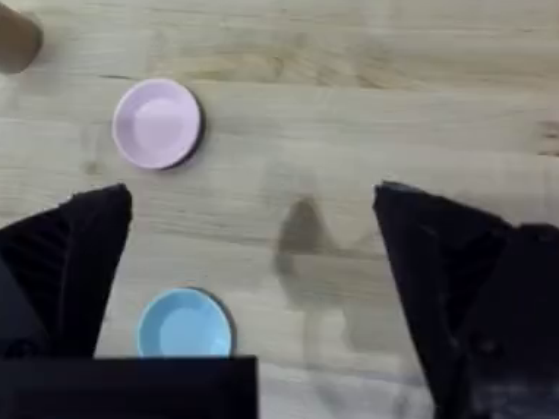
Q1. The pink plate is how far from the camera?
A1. 0.467 m

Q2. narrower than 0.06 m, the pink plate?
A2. No

